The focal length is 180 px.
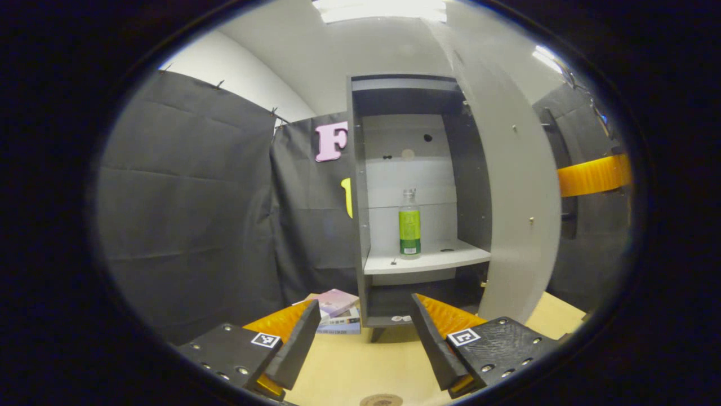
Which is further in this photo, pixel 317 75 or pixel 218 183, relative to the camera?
pixel 317 75

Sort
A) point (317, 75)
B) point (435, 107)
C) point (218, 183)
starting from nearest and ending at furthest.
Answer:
1. point (435, 107)
2. point (218, 183)
3. point (317, 75)

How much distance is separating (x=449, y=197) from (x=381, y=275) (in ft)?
1.513

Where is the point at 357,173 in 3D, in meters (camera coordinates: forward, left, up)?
(0.439, 0.006, 0.090)

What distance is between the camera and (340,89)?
214.1 cm

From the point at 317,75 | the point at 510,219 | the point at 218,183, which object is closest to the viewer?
the point at 510,219

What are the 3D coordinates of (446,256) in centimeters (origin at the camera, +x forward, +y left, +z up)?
(46.4, -25.4, -16.9)

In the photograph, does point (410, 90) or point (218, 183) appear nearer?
point (410, 90)

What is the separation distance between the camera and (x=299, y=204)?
1.067 meters

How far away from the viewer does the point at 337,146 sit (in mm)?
1142

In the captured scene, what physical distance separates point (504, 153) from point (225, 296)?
1.298 meters

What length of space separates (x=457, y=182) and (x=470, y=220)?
18.9 cm

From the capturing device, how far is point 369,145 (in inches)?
28.51

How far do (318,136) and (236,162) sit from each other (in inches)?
23.77

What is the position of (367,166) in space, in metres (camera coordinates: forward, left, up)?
(0.720, -0.031, 0.182)

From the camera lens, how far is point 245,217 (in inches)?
34.97

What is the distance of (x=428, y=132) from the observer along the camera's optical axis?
0.702m

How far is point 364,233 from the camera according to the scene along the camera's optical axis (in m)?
0.494

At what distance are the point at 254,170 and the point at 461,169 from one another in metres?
1.142

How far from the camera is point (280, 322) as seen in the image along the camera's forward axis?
0.299 ft

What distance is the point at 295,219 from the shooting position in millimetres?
1049

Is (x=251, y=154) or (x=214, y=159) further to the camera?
(x=251, y=154)

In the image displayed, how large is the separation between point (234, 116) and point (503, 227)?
4.717 ft
